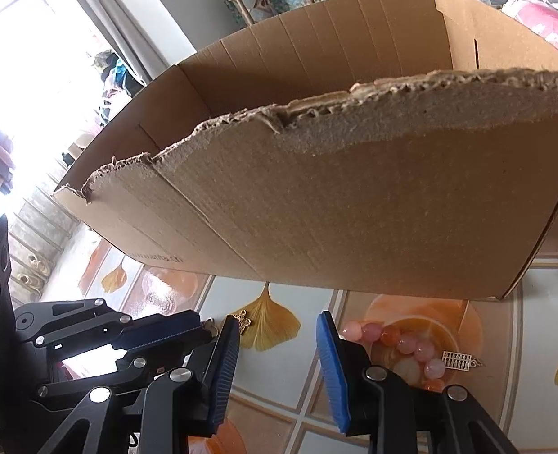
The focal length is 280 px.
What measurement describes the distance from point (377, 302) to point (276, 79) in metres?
0.256

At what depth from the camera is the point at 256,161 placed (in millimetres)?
82

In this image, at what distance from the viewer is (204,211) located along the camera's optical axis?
0.390 feet

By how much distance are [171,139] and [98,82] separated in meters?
2.680

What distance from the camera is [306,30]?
222mm

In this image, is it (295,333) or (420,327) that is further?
(295,333)

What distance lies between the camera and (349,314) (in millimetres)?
139

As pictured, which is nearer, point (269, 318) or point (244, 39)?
point (269, 318)

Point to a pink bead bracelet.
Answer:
(407, 346)

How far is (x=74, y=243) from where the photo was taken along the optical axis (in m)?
1.804

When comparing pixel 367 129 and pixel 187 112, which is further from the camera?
pixel 187 112

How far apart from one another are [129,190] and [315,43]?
0.227 metres

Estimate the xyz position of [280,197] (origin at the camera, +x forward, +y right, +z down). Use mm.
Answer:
(95, 0, -10)

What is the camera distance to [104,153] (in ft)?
0.721

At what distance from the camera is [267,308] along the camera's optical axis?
163mm

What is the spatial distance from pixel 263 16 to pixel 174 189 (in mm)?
1829

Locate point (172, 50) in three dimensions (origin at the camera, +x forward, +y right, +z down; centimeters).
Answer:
(135.9, -64.2, -110.4)

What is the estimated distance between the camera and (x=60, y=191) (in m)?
0.156
